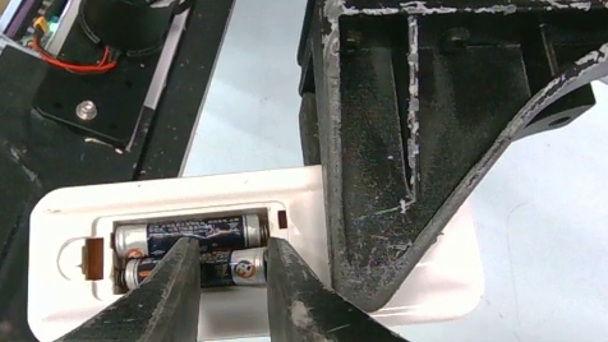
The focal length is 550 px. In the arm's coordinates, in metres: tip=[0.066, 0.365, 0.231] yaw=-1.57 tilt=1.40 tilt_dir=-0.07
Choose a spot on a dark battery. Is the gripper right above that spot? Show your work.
Dark battery: at (228, 232)
Spot straight below the gripper: (223, 259)
Gap right in the picture: about 0.001 m
Gap up in the picture: about 0.008 m
Picture right, in the arm's axes = (cos(yaw), sin(yaw)) = (cos(-1.57), sin(-1.57)) = (0.001, -1.000)
Picture up, in the arm's axes = (-sin(yaw), cos(yaw)) = (1.000, 0.001)
Move = gap right * picture right + gap up * picture up = 0.001 * (0.001, -1.000) + 0.008 * (1.000, 0.001) = (0.008, -0.001) m
New position = tip + move = (0.066, 0.365) + (0.008, -0.001) = (0.074, 0.364) m
Distance to move = sqrt(0.008^2 + (-0.001)^2) = 0.008 m
Lined up (within 0.02 m)? 0.008 < 0.02, so yes
